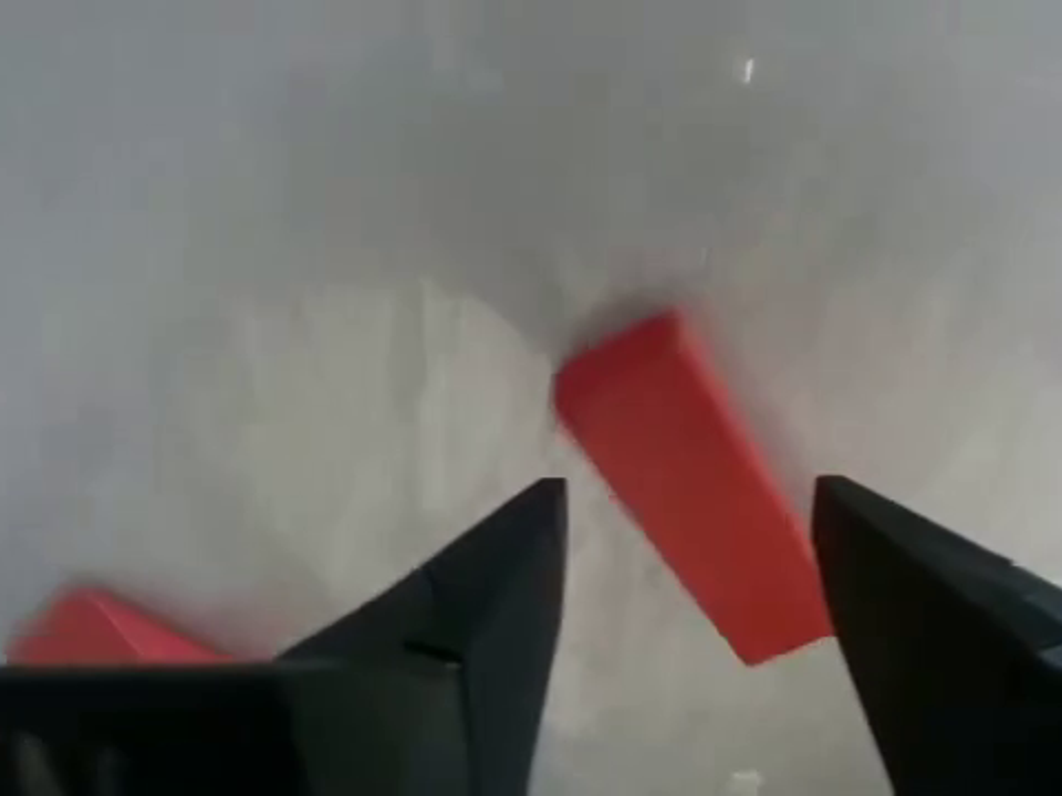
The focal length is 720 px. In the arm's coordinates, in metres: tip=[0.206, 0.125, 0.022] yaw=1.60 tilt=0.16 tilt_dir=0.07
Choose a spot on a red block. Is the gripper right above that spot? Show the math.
Red block: at (640, 396)
Going straight down, the gripper lands at: (696, 419)
Offset right in the picture ~ -0.010 m
Offset up in the picture ~ 0.005 m
Picture right, in the arm's axes = (cos(yaw), sin(yaw)) = (cos(1.60), sin(1.60)) = (-0.029, 1.000)
Picture up, in the arm's axes = (-sin(yaw), cos(yaw)) = (-1.000, -0.029)
Move = offset right * picture right + offset up * picture up = -0.010 * (-0.029, 1.000) + 0.005 * (-1.000, -0.029) = (-0.005, -0.010) m
New position = tip + move = (0.206, 0.125) + (-0.005, -0.010) = (0.201, 0.115) m
Distance to move = sqrt((-0.005)**2 + (-0.010)**2) = 0.011 m
Lined up (within 0.02 m)? 0.011 < 0.02, so yes
